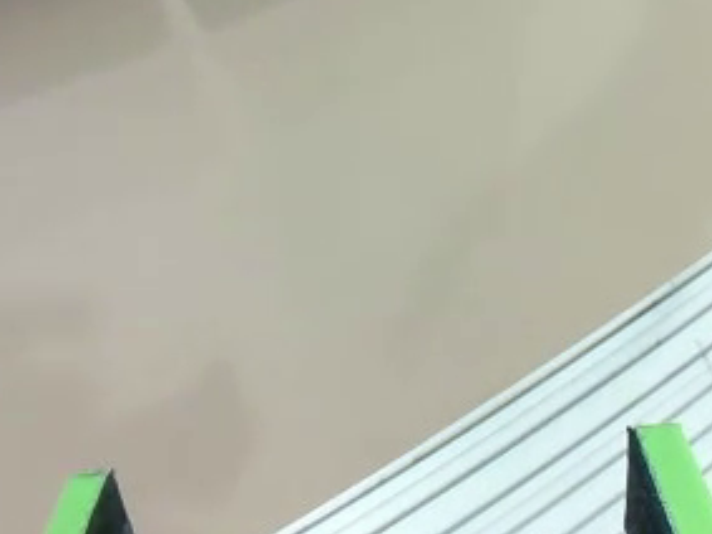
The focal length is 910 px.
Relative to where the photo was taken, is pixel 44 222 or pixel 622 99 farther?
pixel 622 99

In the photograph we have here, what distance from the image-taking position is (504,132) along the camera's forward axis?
1.786 feet

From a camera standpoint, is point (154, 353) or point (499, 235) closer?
point (154, 353)

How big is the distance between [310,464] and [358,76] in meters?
0.223

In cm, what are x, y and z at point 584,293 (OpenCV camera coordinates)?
(14.2, 1.7, 55.3)

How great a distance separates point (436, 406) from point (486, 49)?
21.8cm

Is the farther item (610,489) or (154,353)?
(610,489)

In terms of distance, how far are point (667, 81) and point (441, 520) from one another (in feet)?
1.171

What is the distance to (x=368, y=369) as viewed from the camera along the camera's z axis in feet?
1.684

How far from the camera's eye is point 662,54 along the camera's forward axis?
22.84 inches

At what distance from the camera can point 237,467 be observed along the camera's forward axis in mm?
490

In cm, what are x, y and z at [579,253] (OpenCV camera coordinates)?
(13.9, -0.8, 55.3)

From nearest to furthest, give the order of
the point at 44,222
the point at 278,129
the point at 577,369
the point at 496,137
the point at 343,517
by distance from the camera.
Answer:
the point at 44,222
the point at 278,129
the point at 496,137
the point at 343,517
the point at 577,369

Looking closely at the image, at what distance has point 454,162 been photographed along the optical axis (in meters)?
0.534

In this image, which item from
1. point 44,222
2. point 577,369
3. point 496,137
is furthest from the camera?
point 577,369

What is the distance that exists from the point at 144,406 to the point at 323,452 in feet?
0.335

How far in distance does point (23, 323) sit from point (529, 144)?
0.314 metres

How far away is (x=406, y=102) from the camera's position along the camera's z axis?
20.81 inches

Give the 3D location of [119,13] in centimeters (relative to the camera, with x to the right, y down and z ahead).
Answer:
(-13.3, -14.0, 48.6)

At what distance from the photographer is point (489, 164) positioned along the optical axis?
540 millimetres

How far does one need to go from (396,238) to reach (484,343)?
0.269 ft

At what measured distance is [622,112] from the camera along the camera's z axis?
1.864ft

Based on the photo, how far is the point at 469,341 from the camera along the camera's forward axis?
53.0cm
